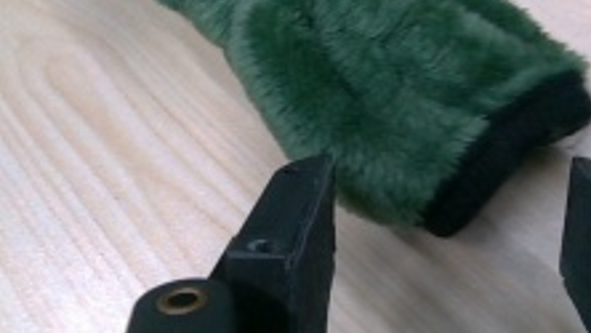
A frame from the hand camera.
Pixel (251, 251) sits 7 centimetres from the camera.
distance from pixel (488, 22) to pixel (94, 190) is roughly 11 centimetres
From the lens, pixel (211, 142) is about 15 centimetres away.
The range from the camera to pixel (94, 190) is 16 centimetres.
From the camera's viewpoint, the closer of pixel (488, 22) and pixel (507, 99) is pixel (507, 99).
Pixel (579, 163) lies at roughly 9 centimetres from the camera.
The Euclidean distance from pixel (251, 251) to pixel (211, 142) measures 9 centimetres.
